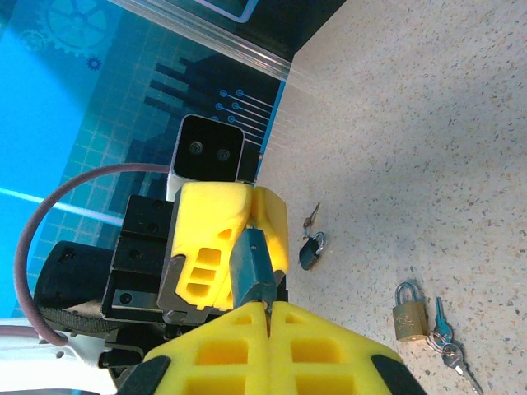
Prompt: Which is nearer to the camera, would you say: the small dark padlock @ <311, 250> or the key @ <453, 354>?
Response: the key

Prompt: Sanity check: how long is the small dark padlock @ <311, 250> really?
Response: 4.9 cm

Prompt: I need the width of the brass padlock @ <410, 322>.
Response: 2.3 cm

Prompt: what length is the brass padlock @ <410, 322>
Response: 4.4 cm

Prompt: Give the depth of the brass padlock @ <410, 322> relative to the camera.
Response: 23.2 cm

